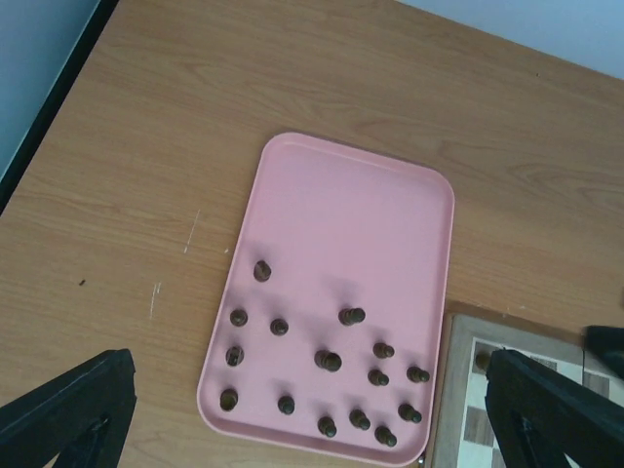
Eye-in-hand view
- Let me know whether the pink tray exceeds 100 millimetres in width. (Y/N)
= Y
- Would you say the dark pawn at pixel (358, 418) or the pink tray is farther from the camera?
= pink tray
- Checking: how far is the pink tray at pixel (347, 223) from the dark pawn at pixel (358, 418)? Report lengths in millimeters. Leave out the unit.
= 192
